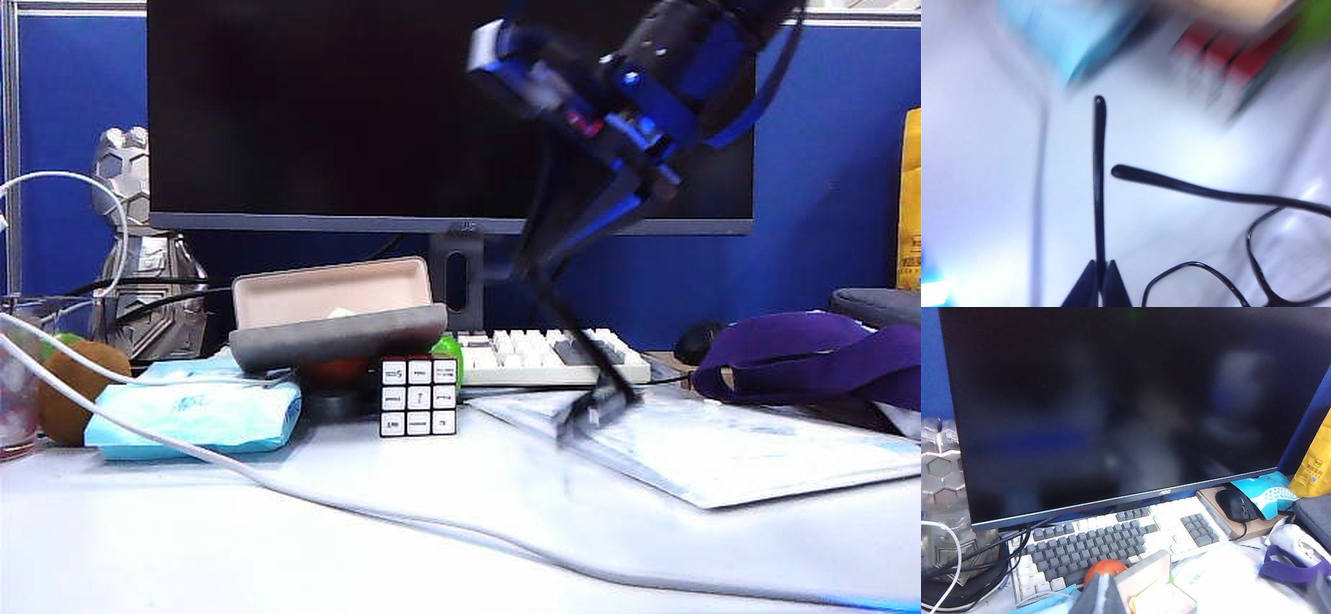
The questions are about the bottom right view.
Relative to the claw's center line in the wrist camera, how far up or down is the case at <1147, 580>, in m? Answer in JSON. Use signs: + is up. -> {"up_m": -0.298}
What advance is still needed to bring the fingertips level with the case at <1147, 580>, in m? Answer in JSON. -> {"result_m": 0.239}
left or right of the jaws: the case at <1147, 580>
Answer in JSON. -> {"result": "right"}
